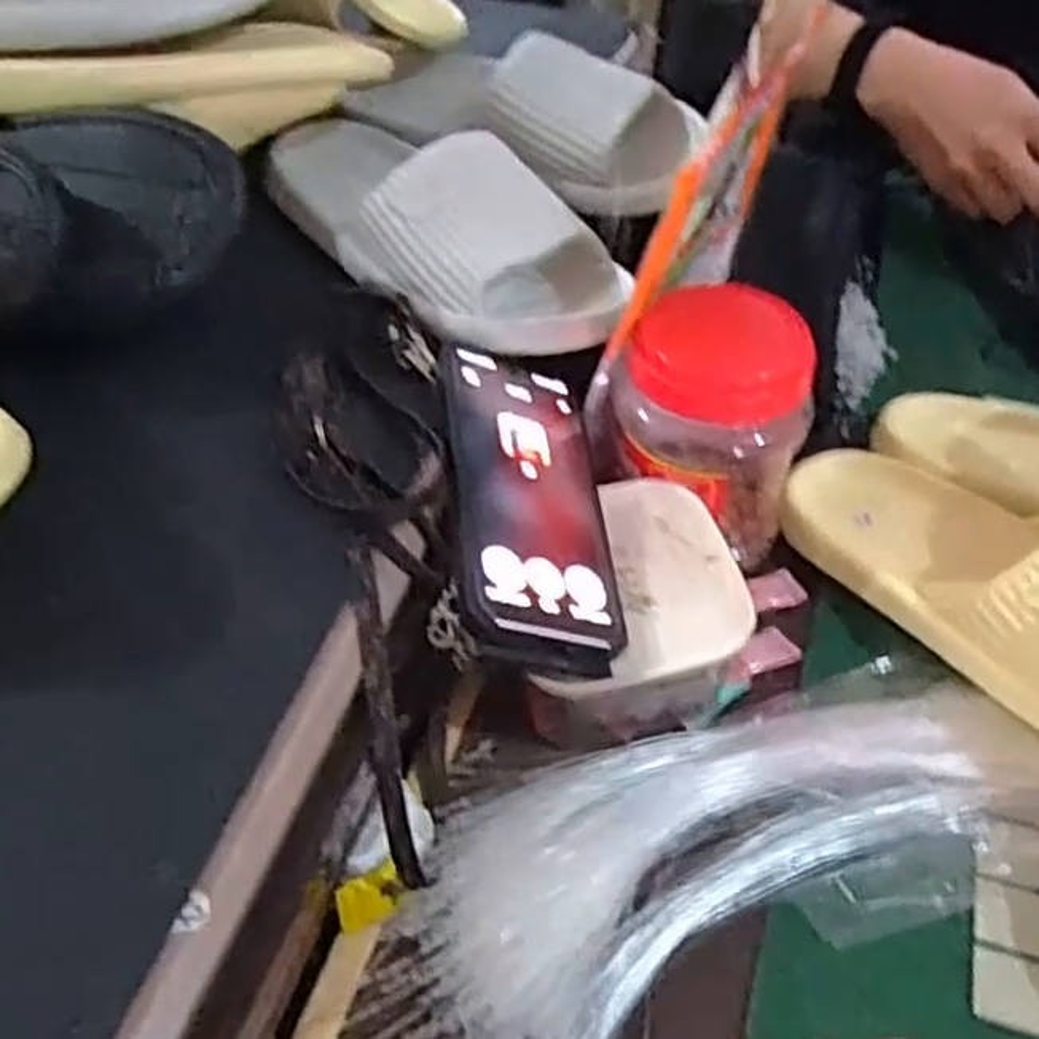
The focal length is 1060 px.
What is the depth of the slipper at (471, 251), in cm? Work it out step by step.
Edge pixels: (326, 119), (584, 351)
Actual size across the view ≈ 18.4 cm
Apparent size = √((584 − 326)² + (351 − 119)²) = 347 px
Depth = focal length × actual size / apparent size = 1060 × 18.4 / 347 = 56.2 cm
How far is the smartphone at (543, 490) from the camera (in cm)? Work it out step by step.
Edge pixels: (485, 353), (548, 675)
Actual size across the view ≈ 14.8 cm
Apparent size = √((548 − 485)² + (675 − 353)²) = 328 px
Depth = focal length × actual size / apparent size = 1060 × 14.8 / 328 = 47.8 cm
